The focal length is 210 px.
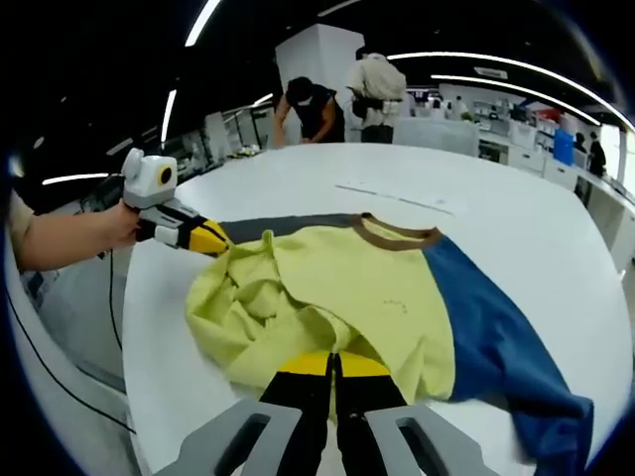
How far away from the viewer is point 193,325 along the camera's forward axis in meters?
0.162

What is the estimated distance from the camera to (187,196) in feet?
2.716

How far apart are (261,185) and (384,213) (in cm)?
43.1

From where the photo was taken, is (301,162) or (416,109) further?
(416,109)

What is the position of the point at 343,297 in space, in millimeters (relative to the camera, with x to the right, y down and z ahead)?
(17, 44, 200)

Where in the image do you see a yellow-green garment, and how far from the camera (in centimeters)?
[347,288], 21.3 centimeters

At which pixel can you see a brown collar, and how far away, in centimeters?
(397, 235), 29.1 centimeters

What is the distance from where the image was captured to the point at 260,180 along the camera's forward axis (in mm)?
678

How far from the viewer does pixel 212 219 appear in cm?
48.8

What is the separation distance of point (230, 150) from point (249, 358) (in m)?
5.440

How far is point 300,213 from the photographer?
1.338 feet

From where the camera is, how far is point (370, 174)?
20.94 inches

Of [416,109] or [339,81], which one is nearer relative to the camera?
[416,109]

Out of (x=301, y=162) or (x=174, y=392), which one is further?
(x=301, y=162)

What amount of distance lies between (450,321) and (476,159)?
751mm

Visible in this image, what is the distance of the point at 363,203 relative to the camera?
396 mm

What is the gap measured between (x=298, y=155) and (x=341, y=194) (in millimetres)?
630

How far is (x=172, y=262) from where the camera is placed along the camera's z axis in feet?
1.163

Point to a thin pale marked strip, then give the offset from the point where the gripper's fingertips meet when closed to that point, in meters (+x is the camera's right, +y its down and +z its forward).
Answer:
[397,198], offset (0.130, -0.162, 0.265)

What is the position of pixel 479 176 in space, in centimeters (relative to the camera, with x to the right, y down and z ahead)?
(43.2, -21.6, 44.8)

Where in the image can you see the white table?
[536, 208]
